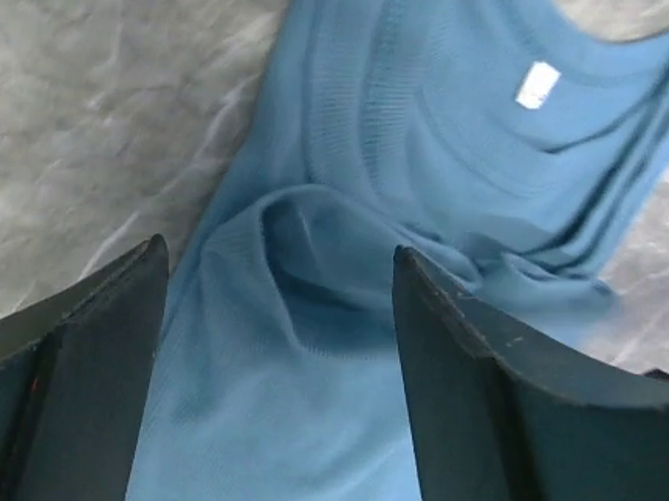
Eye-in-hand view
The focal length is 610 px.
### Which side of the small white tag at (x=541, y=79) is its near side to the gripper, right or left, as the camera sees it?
left

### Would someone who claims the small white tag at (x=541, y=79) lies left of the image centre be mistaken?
yes

